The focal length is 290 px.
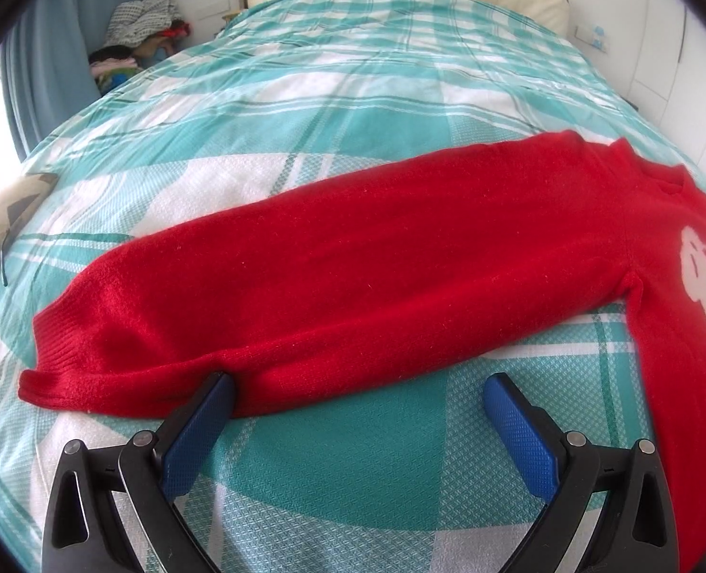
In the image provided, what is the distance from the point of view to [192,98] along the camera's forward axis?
26.5 centimetres

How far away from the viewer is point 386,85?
0.728ft

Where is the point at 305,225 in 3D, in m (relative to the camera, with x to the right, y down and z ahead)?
(-0.020, -0.026, 0.123)

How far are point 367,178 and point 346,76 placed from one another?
187 mm

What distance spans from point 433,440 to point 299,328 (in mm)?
60

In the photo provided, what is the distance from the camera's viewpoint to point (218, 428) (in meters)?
0.081

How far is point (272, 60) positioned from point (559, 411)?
494mm

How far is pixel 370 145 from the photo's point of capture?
16.3 cm

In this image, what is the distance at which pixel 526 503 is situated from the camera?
0.221ft

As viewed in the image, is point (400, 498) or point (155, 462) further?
point (400, 498)

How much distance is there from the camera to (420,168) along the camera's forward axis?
0.143m

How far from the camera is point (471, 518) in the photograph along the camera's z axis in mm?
68

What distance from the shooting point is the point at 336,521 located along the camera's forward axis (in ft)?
0.228

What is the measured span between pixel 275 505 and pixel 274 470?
0.013 m

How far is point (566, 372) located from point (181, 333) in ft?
0.500

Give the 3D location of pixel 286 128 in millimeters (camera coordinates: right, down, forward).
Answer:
(-46, -109, 179)

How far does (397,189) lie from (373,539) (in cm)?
14.3

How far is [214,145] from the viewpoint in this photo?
174 mm

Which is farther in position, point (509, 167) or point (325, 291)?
point (509, 167)

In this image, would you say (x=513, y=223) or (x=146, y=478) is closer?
(x=146, y=478)

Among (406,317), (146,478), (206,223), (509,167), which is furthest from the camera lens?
(509,167)

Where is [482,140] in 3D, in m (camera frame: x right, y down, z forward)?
(0.087, -0.099, 0.168)

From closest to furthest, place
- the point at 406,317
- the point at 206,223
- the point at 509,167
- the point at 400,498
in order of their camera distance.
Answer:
the point at 400,498 → the point at 406,317 → the point at 206,223 → the point at 509,167
